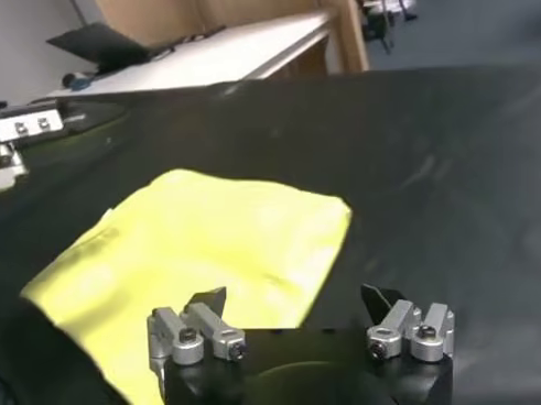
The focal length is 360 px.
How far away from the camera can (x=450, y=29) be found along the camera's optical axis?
118.73 inches

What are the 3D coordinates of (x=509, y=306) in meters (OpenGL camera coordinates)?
(0.142, -0.062, -0.210)

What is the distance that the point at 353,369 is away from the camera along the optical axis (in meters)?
0.136

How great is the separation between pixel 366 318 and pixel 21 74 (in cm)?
363.2

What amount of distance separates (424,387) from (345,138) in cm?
34.1

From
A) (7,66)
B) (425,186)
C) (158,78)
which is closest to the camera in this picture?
(425,186)

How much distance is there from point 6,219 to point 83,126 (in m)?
0.530

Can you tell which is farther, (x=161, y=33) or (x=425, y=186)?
(x=161, y=33)

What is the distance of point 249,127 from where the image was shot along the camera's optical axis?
22.07 inches

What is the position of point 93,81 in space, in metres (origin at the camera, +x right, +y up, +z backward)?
(-0.728, 0.495, -1.504)

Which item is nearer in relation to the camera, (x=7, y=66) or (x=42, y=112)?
(x=42, y=112)

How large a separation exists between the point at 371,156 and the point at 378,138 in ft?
0.125

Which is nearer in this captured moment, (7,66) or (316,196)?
(316,196)

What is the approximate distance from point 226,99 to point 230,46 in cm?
55.1

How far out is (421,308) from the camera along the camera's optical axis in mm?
229

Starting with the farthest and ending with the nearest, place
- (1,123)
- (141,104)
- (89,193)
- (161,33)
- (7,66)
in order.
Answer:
(7,66)
(161,33)
(141,104)
(89,193)
(1,123)

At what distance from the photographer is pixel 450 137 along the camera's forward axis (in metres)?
0.368

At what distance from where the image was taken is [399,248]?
274 millimetres

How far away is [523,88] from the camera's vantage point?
392mm

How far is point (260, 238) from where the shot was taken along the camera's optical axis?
0.288 meters

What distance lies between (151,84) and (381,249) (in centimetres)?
100.8

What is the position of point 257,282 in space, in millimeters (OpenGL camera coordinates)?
(-9, -58, -265)

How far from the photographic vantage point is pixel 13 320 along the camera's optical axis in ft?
1.203
